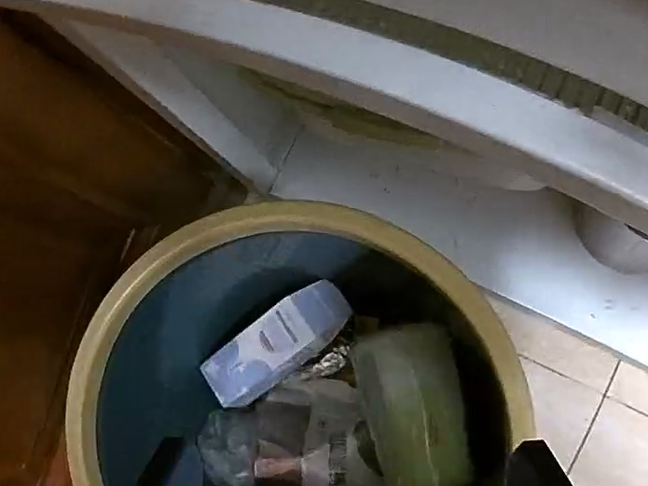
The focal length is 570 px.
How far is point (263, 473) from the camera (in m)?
0.378
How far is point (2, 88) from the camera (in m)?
0.226
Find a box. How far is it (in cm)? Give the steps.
Location: (277, 342)
Edges: (214, 394), (343, 295)
Apparent span = √((343 − 214)² + (394 − 295)²) = 163 px
Physical span ≈ 10.8 cm
Distance from the camera = focal length × physical span / apparent span = 570 × 10.8 / 163 = 37.8 cm
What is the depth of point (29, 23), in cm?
21.8
